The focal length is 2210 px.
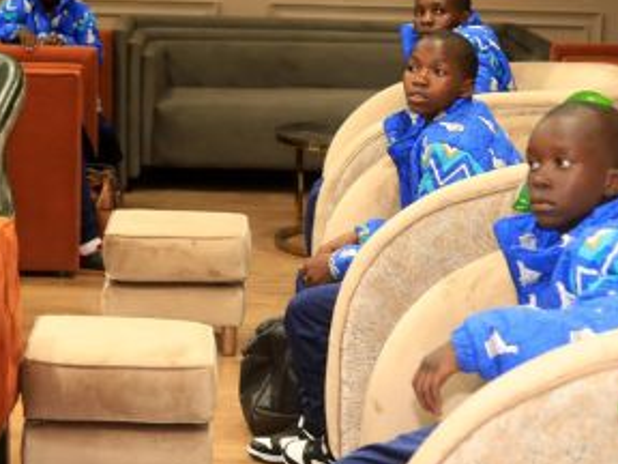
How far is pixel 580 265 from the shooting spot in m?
3.29

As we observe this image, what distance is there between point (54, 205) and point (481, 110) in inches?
118

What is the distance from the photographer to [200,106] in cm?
991

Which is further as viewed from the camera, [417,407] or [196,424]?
[196,424]

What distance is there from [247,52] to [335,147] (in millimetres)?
4086

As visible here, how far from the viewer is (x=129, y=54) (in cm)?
983

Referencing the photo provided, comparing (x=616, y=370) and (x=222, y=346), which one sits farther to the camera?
(x=222, y=346)

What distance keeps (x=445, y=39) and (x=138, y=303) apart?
1.47 metres

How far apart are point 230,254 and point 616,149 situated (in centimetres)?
275

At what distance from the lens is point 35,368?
4.59 meters

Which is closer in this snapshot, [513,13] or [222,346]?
[222,346]

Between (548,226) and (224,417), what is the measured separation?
7.62 ft

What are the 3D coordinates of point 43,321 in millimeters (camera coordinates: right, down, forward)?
(-583, 196, 4858)

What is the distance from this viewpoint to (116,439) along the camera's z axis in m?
4.65

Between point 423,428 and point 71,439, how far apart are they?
4.07ft

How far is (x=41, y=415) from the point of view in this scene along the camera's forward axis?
4.63 meters

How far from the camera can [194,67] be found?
10343mm

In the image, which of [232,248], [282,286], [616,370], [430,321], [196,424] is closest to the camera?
[616,370]

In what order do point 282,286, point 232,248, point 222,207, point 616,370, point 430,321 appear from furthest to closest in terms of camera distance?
point 222,207, point 282,286, point 232,248, point 430,321, point 616,370

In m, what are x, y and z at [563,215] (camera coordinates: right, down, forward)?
(0.40, -0.03, 3.50)

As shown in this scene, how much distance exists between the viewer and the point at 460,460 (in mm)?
2765

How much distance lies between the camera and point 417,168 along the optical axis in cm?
491

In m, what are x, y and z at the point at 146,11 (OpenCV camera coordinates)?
(-0.80, -1.09, 10.96)
